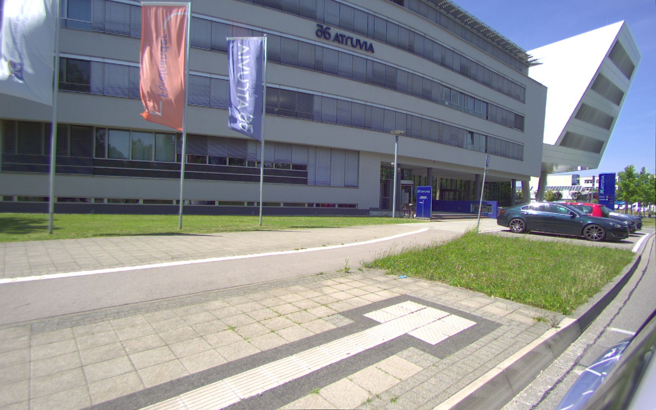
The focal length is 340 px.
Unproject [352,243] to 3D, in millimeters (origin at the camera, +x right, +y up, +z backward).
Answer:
(795, -1109, -9341)

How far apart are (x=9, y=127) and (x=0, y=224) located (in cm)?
1116

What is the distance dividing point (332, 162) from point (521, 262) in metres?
17.9

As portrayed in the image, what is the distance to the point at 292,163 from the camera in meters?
23.1

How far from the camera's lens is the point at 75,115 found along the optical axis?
1802 centimetres

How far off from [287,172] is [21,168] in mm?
14583

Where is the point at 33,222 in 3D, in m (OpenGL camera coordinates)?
(-9.61, -0.70, -11.24)

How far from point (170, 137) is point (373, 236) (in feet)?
49.8

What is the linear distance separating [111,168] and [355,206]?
15.8m

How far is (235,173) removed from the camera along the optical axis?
2150 centimetres

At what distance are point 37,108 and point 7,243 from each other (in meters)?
14.5

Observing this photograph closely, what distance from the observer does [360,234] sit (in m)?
11.4

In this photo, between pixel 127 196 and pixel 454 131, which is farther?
pixel 454 131

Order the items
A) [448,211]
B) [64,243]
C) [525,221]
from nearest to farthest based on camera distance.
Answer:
[64,243]
[525,221]
[448,211]

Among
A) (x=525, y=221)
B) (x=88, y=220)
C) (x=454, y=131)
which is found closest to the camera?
(x=88, y=220)

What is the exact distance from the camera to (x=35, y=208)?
18201mm

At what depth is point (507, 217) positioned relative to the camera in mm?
15725

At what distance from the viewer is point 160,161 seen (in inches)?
787

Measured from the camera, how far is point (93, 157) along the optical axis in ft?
62.1

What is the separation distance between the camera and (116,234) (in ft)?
29.1

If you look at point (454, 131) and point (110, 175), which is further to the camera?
point (454, 131)

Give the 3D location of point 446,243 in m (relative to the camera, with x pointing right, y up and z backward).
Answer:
(3.23, -1.08, -8.95)

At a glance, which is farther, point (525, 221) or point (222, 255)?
point (525, 221)
